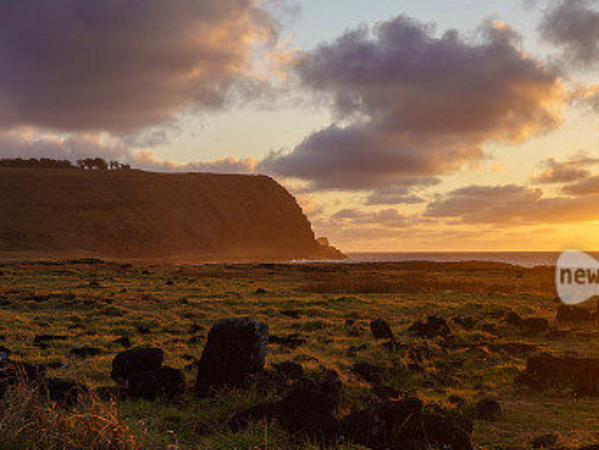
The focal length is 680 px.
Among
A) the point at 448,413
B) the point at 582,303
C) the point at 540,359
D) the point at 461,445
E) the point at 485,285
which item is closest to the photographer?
the point at 461,445

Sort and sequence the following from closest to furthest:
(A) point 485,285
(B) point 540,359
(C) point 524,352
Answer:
1. (B) point 540,359
2. (C) point 524,352
3. (A) point 485,285

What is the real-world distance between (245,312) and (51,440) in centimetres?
2121

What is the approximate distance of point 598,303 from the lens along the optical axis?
3208 centimetres

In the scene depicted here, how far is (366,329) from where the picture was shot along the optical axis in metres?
22.5

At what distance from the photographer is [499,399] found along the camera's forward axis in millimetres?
14252

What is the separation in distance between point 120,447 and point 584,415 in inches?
375

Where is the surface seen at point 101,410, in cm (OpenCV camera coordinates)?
(-246, 230, 807)

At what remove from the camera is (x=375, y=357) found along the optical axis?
682 inches

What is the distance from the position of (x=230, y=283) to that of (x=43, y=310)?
22.6 meters

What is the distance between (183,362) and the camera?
15.7 metres

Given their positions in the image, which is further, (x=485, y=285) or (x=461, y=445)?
(x=485, y=285)

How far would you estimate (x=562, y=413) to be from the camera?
43.4 ft

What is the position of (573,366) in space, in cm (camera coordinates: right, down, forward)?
(606, 322, 1558)

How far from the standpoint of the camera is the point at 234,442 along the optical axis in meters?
9.73

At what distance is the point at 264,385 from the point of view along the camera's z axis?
1254 centimetres

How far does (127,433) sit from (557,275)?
58184 mm

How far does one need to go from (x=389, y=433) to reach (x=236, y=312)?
62.4 feet

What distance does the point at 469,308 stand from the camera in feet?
103

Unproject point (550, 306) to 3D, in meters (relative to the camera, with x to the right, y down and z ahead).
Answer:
(12.40, 4.21, 34.95)

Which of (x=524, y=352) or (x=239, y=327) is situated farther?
(x=524, y=352)

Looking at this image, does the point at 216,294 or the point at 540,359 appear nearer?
the point at 540,359

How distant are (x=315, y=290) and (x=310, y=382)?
31.9 metres
